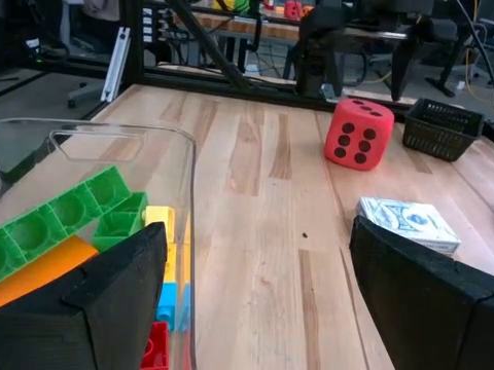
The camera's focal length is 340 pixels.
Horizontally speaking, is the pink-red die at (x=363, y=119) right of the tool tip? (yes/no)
yes

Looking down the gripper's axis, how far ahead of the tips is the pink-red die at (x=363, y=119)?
35.0 centimetres

